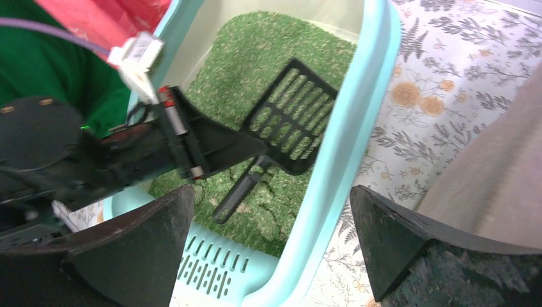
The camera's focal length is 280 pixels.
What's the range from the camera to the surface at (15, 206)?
21.6 centimeters
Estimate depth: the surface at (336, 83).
43.9 centimeters
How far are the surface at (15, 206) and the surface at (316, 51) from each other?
42.6 centimeters
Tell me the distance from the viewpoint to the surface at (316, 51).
45.9 centimeters
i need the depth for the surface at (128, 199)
38.9 centimeters
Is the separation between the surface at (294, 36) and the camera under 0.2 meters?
no
